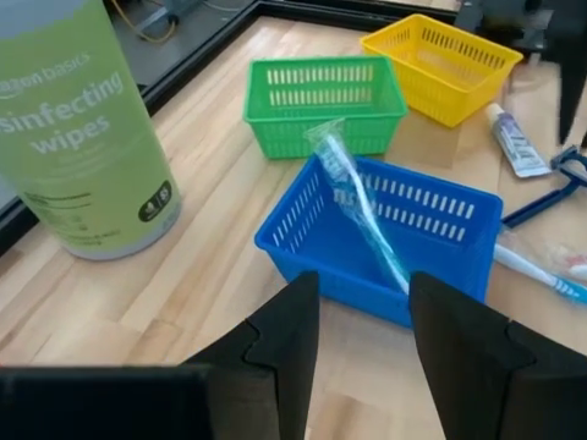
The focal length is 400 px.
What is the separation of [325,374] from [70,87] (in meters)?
0.24

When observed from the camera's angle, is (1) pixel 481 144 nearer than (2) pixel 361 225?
No

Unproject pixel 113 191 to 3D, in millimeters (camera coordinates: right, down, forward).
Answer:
(-128, -20, 295)

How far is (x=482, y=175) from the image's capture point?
37.8 centimetres

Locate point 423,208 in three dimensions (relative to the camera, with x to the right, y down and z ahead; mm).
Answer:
(108, -10, 317)

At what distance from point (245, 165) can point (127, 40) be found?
2.55 m

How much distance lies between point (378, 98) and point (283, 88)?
4.25 inches

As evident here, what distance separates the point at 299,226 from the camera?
0.32 m

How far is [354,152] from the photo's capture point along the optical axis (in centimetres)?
40.2

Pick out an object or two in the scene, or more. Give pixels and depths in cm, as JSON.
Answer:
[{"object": "razors", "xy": [585, 183], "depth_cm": 35.5}]

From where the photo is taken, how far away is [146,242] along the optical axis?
34.1cm

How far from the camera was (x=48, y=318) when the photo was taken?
311mm

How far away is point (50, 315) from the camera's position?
0.31 m

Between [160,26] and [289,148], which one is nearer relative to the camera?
[289,148]

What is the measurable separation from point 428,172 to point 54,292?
1.127 ft

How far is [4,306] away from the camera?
0.32 m

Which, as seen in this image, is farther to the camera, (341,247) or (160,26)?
(160,26)

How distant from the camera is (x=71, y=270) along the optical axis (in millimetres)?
339
